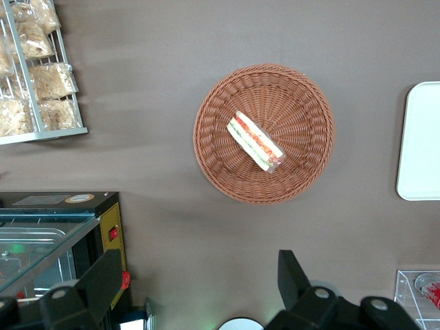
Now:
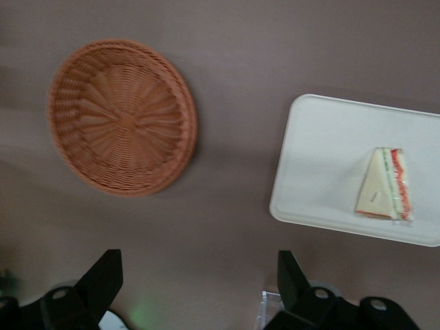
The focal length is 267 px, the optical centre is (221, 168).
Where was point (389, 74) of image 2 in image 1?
out of view
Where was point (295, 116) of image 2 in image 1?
[412, 103]
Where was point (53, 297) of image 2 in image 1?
on the gripper
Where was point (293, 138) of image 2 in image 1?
[411, 123]
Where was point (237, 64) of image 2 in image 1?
[353, 68]
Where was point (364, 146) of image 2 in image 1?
out of view
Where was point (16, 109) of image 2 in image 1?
[151, 145]
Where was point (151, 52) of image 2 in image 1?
[289, 70]
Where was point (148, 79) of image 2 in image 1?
[278, 95]
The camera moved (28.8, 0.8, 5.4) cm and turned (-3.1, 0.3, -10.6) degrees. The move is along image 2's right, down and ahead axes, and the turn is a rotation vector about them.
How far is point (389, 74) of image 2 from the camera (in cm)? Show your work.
In image 1: out of view, so can't triangulate
Estimated depth ≈ 48.6 cm
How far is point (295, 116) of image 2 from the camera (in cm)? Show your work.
In image 1: (412, 103)
Lens distortion: small
With the camera's turn undone = (412, 103) rotated by (3.1, -0.3, 10.6) degrees = (422, 124)
Disparity in x = 422 − 295 = 127 px
Pixels from centre = 422 − 221 = 201 px
Depth = (focal length × move right − pixels from centre × move ahead) / disparity = (267 × 28.8 − 201 × 5.4) / 127 = (7689.6 − 1085.4) / 127 = 6604.2 / 127 = 52.0 cm
